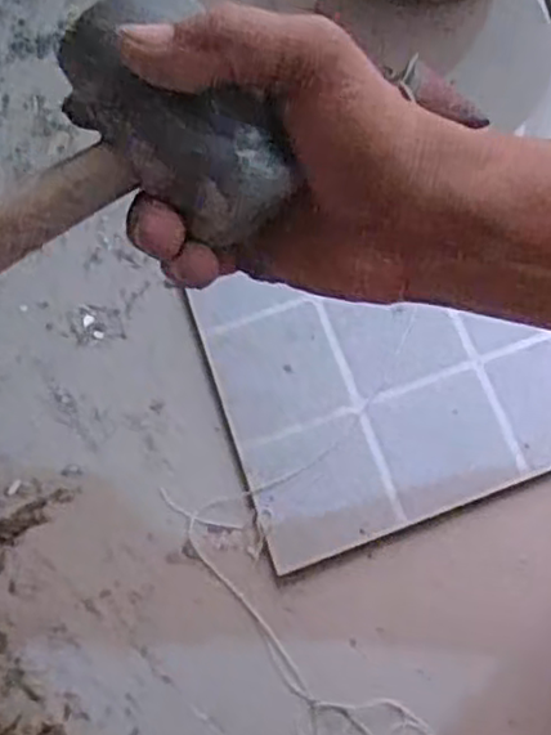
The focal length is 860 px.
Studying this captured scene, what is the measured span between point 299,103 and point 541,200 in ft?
0.30

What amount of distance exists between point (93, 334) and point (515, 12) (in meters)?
0.41

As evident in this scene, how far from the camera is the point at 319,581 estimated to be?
538mm

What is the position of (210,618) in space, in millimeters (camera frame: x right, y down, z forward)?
(-38, 151, 543)

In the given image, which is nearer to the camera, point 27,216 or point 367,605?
point 27,216

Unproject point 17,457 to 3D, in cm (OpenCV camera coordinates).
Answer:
(-16.8, 5.8, 59.4)

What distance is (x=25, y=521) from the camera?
57.6 centimetres

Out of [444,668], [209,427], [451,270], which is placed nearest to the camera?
[451,270]

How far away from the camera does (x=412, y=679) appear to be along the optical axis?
1.693 feet

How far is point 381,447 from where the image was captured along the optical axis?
0.56m

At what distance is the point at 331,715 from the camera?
517 millimetres

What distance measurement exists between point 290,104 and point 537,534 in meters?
0.35

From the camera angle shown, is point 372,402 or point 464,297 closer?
point 464,297

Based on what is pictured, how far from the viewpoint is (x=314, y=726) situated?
0.52m

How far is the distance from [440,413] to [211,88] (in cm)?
33.1

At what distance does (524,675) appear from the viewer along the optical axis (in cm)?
50.7

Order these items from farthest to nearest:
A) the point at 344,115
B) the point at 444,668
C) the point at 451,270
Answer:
the point at 444,668 → the point at 451,270 → the point at 344,115

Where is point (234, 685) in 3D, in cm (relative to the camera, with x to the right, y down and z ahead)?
(-2.2, 18.7, 53.0)

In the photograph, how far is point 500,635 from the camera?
0.52m

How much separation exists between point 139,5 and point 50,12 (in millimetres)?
71

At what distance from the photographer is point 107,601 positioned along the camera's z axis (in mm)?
555

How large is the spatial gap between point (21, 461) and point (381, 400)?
240 mm

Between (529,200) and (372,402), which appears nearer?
(529,200)
